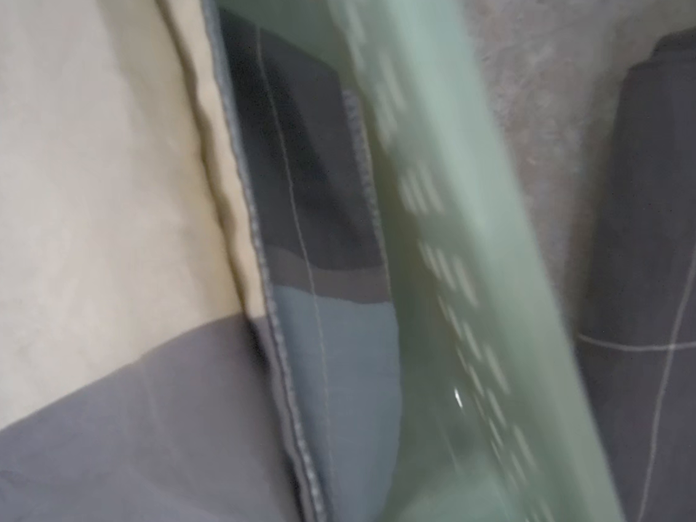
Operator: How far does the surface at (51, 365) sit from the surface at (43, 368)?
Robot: About 3 mm apart.
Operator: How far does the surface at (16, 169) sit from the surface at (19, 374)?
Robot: About 49 mm apart.
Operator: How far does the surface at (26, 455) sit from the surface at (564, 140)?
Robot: About 173 mm apart.
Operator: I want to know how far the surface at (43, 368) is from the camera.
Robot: Roughly 98 mm.
